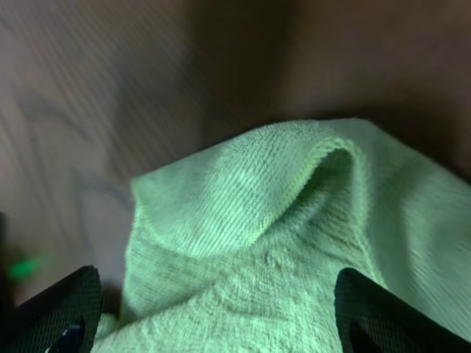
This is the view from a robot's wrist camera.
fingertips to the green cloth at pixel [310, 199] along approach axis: 5.6 centimetres
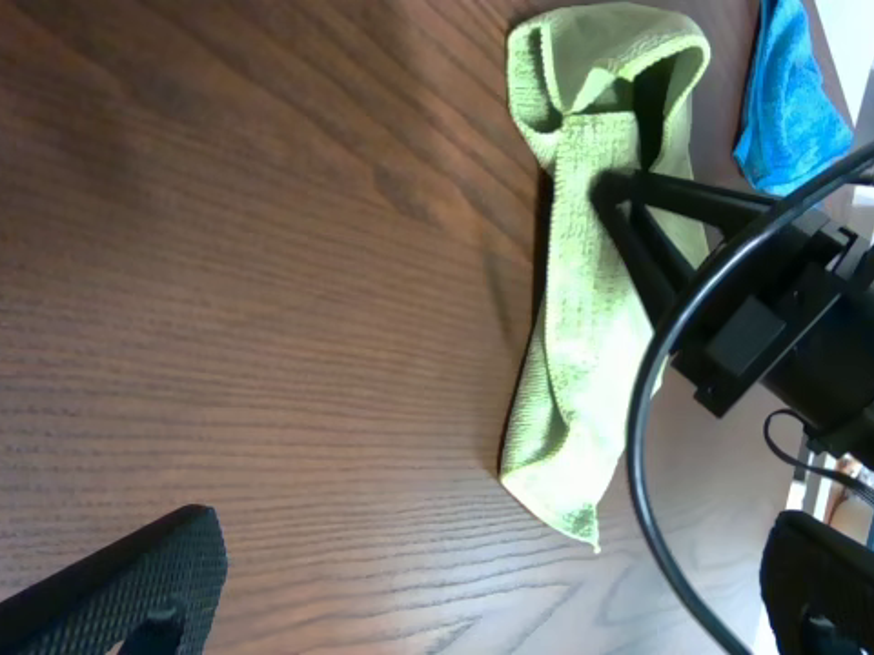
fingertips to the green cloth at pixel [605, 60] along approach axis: 18.6 centimetres
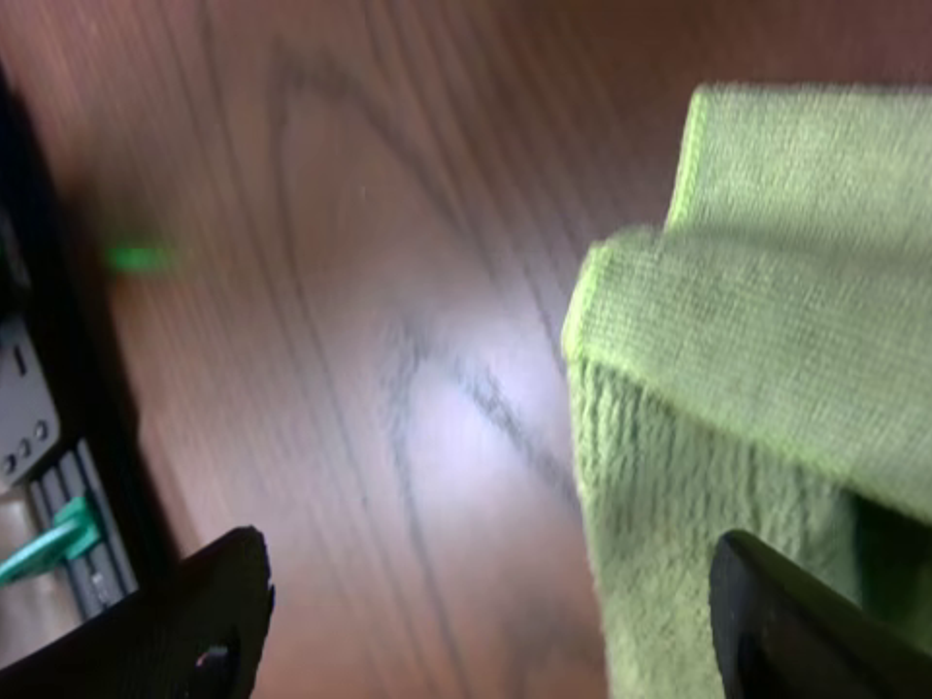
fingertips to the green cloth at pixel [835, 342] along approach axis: 2.1 centimetres
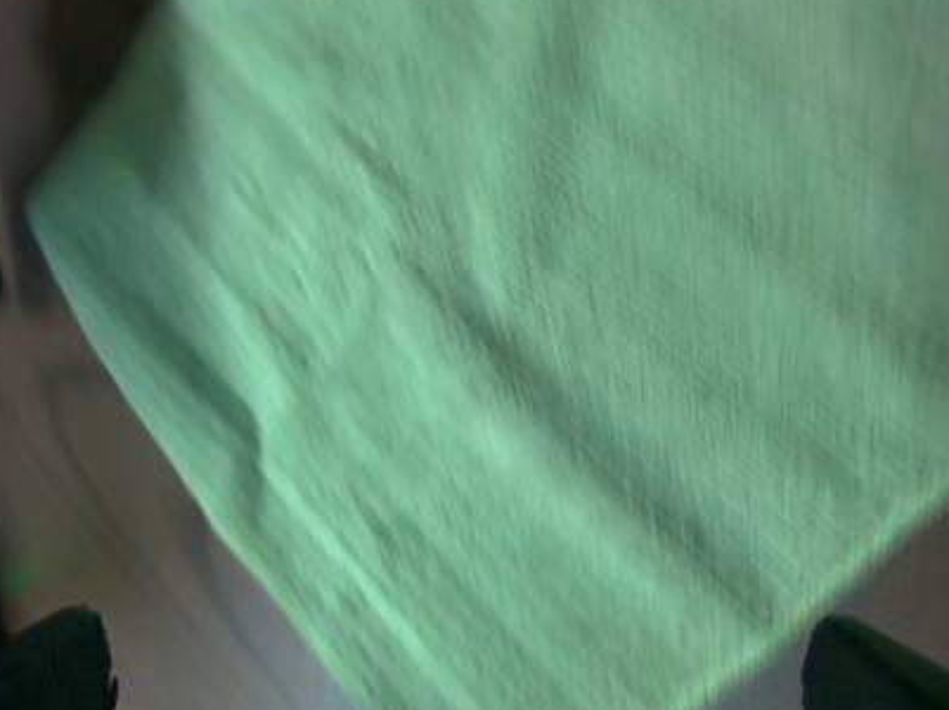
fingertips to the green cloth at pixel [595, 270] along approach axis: 13.9 centimetres
